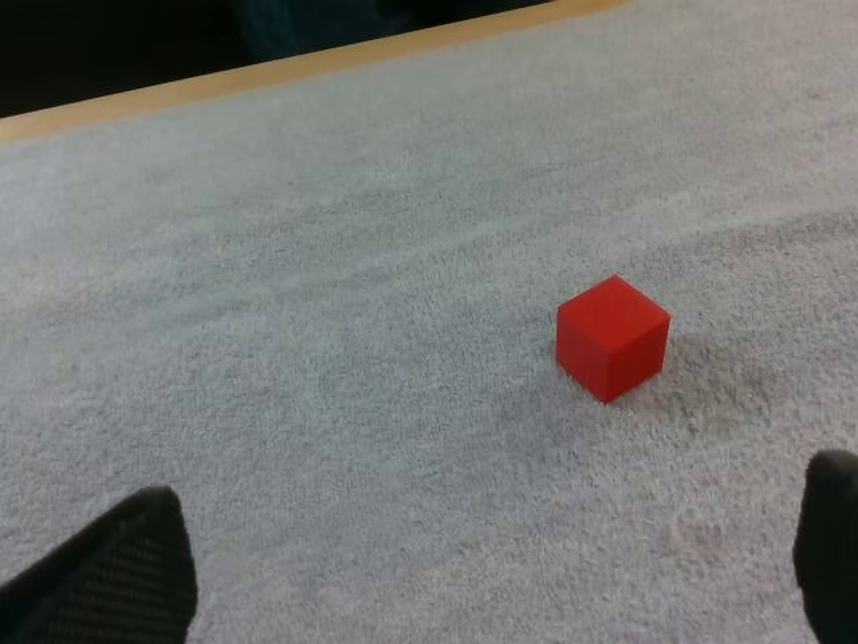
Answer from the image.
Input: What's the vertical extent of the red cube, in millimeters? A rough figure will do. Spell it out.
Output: thirty-nine millimetres
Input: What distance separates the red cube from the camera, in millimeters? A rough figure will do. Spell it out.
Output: three hundred eighty-four millimetres
